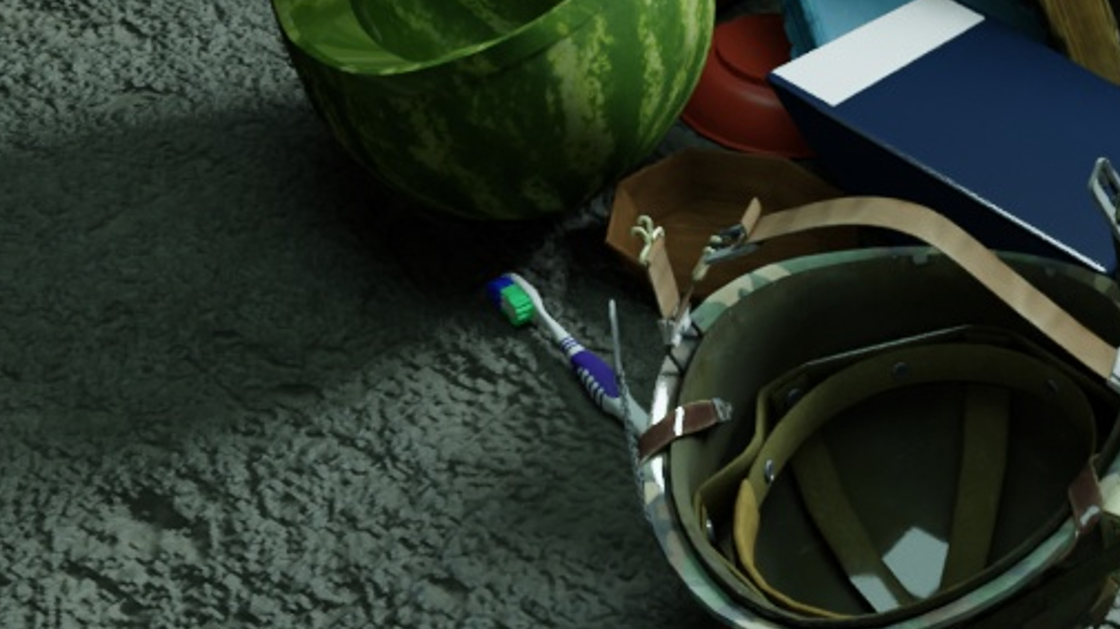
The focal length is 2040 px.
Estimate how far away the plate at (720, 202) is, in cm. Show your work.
Edge pixels: (612, 249), (824, 181)
Actual size ≈ 11.1 cm
Size in pixels = sqrt((824 - 612)^2 + (249 - 181)^2) = 223 px
Distance = focal length * actual size / size in pixels = 2040 * 11.1 / 223 = 101.5 cm
